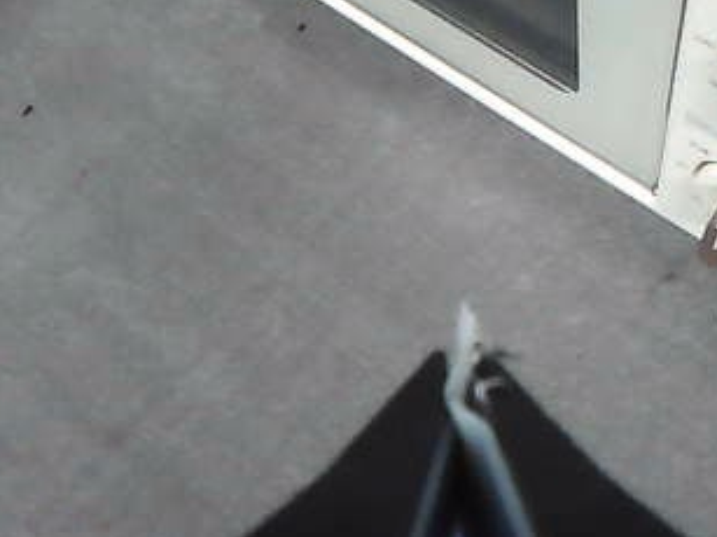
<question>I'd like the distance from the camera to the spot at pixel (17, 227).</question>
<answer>Approx. 44.9 centimetres</answer>
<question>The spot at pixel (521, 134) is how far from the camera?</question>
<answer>Approx. 42.4 centimetres</answer>
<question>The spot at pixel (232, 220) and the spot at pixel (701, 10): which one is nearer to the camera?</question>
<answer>The spot at pixel (701, 10)</answer>
